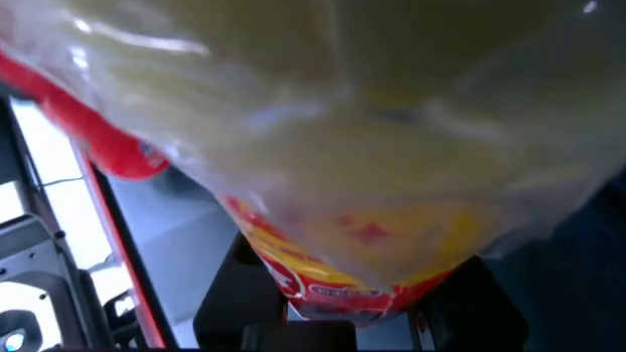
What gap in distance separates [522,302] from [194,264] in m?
0.257

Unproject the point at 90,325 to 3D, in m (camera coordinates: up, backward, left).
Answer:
(-0.177, -0.385, 0.264)

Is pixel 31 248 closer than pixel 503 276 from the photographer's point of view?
No

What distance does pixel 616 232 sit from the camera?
22.3 cm

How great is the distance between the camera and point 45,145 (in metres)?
0.446

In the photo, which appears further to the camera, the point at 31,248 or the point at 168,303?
the point at 31,248

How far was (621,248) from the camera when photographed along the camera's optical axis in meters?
0.224

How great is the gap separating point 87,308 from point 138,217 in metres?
0.209

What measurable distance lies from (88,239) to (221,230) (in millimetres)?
274

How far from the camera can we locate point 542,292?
0.253 metres

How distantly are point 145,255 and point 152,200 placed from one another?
0.046 metres

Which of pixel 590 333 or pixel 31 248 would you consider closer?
pixel 590 333

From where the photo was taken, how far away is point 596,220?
22.8 cm

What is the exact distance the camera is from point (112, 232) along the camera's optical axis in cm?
26.9

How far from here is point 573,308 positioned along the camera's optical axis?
9.76 inches

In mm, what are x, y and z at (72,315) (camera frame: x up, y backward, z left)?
(-161, -374, 276)

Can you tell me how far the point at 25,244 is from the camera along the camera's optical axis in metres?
0.391

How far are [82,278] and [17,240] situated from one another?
0.084 meters

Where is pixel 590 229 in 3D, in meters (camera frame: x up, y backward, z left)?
(-0.039, -0.234, -0.199)

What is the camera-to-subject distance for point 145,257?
261mm

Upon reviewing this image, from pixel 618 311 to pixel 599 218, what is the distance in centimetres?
7.9
